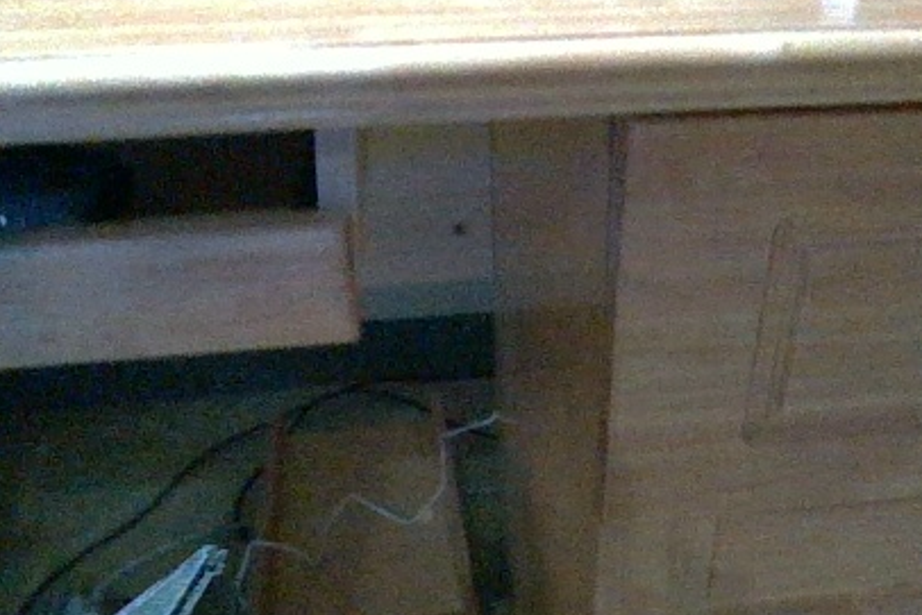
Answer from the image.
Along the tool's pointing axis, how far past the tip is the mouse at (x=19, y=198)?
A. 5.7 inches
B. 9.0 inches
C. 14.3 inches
B
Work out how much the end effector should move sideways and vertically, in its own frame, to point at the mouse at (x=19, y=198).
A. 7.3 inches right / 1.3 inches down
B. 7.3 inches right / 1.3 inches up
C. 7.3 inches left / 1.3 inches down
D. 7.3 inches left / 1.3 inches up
C
